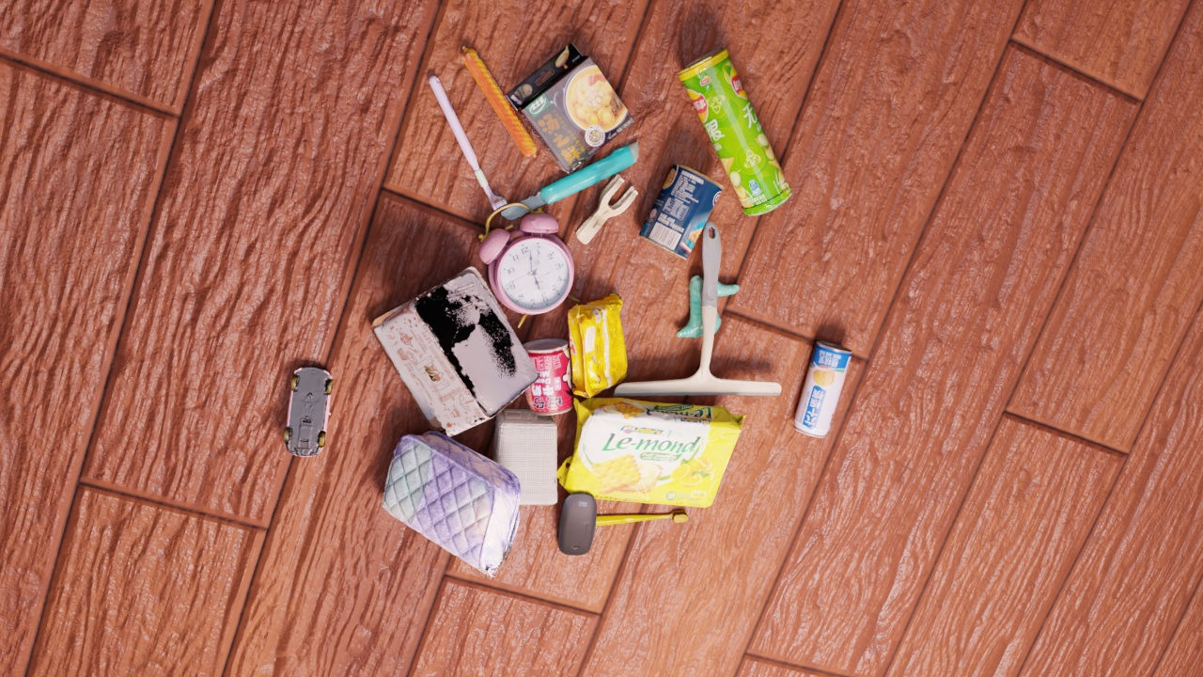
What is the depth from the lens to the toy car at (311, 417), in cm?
115.5
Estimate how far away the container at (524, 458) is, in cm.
119.2
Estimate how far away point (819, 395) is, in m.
1.238
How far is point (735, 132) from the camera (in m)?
1.114
